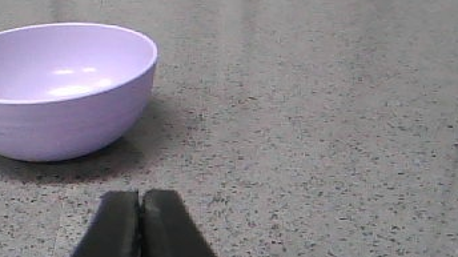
How close are the fingertips to the bowl, distance-wise? Tell me briefly.
About 232 millimeters from the bowl.

